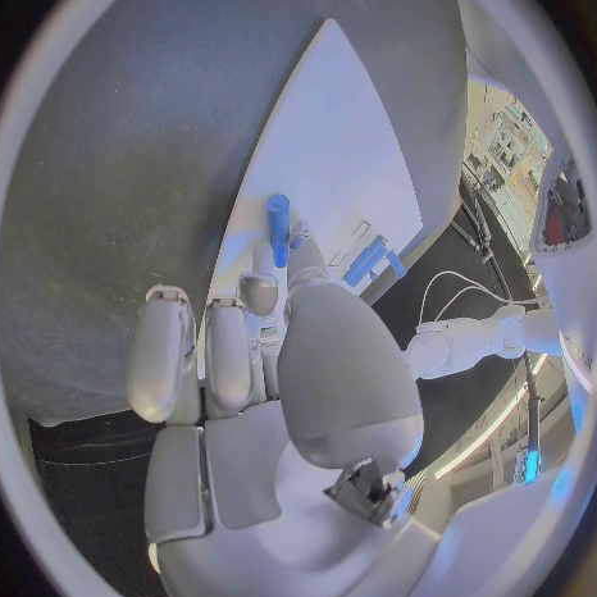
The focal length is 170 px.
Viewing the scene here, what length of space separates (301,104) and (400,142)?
107 millimetres

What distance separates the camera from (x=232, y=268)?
0.128 metres

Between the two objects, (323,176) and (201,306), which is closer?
(323,176)

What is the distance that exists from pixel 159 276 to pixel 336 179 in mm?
138

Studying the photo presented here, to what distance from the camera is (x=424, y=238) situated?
422 mm

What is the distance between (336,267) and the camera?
19.7 cm

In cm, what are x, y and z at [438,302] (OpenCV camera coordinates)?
(60.9, 1.7, 61.0)

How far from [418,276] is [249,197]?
2.635 ft

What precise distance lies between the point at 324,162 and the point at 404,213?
187mm

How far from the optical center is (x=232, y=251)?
0.115 metres

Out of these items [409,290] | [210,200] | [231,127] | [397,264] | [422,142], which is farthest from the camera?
[409,290]

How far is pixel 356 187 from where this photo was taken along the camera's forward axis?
13.2 cm

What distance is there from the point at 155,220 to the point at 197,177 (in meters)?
0.031

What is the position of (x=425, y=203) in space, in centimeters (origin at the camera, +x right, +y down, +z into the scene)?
(22.4, -13.3, 23.9)

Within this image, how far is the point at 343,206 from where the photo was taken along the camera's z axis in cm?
14.2

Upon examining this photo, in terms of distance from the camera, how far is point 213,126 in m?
0.057

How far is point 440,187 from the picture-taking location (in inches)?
8.97

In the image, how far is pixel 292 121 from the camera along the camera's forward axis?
0.231ft

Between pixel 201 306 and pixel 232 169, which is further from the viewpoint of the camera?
pixel 201 306

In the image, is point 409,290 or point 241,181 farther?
point 409,290

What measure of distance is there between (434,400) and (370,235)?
1.016 meters

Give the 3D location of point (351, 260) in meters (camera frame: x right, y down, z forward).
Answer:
(0.064, -0.036, 0.200)

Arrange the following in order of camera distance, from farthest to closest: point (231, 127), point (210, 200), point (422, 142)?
1. point (422, 142)
2. point (210, 200)
3. point (231, 127)
